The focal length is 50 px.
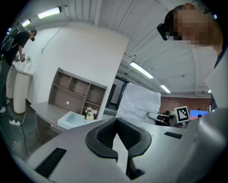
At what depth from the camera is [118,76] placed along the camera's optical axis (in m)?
3.677

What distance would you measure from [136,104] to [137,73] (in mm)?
2977

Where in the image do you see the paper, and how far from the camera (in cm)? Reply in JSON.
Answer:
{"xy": [139, 104], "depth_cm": 27.5}

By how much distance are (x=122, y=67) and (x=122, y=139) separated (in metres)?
2.858

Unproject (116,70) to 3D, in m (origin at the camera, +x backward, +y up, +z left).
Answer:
(-1.030, 0.422, -0.019)

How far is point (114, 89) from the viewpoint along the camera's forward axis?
4.450 m

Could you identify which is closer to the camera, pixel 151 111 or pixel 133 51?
pixel 151 111

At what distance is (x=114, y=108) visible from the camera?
4.184m

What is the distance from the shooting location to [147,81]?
319.2 centimetres

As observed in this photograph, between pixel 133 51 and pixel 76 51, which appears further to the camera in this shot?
pixel 133 51

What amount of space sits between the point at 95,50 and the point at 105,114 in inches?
134.30

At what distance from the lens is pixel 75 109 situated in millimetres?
773

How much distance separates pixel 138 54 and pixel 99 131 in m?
2.290

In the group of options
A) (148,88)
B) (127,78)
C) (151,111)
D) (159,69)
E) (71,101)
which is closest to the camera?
(151,111)

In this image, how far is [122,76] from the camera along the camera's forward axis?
130.23 inches

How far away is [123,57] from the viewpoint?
1866 millimetres

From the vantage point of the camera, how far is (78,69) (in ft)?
2.646

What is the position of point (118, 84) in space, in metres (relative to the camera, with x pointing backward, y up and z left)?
(-4.524, 0.583, -0.204)
